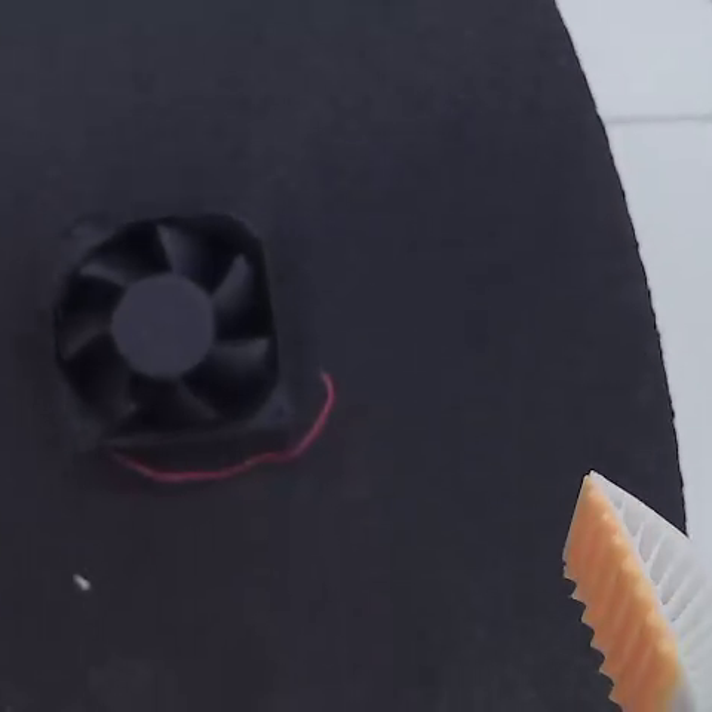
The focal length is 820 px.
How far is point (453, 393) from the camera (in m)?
0.352
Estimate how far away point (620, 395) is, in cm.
35.0
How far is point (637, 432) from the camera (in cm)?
34.7
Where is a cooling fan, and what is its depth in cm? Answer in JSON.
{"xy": [169, 334], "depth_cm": 32.9}
